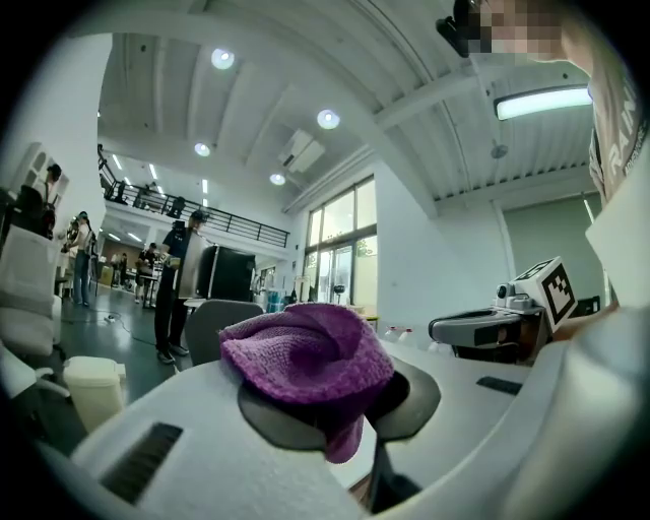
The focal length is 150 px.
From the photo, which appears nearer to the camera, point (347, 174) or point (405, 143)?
point (405, 143)

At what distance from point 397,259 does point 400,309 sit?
3.176ft

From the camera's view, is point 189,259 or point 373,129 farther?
point 373,129

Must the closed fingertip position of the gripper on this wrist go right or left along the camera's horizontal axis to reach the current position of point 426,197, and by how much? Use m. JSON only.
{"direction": "right", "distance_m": 1.447}

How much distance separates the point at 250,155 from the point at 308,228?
3730 millimetres

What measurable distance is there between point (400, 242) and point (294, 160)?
4286mm

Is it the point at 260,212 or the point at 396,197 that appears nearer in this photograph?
the point at 396,197

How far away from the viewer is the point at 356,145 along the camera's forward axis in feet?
13.266

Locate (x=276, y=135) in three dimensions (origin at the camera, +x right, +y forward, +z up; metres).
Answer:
(-1.771, 4.147, 4.172)

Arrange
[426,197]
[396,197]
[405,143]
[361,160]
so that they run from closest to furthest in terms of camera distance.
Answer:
1. [405,143]
2. [426,197]
3. [396,197]
4. [361,160]

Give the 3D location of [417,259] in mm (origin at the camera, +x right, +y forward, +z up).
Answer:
(1612, 2622, 28)

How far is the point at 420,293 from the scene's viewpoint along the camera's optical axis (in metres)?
2.466

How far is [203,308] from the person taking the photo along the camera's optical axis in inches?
22.46

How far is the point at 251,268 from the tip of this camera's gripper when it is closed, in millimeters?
1506

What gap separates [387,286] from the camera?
298.2 cm

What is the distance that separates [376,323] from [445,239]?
2.035 meters

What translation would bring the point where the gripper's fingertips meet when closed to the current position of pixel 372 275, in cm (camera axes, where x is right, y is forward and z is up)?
(103.2, 362.7, -31.2)

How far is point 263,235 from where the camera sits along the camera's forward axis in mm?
6167

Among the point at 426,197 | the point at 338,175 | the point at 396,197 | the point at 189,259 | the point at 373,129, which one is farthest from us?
the point at 338,175

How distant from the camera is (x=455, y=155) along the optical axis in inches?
55.56

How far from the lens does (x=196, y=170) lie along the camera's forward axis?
421.9 cm

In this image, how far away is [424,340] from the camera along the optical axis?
7.293 ft

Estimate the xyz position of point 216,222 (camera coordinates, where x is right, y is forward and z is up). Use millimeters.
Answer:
(-4315, 5033, 1455)

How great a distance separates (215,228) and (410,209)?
617.9 cm

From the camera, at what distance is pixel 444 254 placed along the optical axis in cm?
228.2

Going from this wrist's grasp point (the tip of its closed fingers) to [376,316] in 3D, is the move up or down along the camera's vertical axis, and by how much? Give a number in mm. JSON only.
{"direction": "down", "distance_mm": 1046}

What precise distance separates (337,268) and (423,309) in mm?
2737
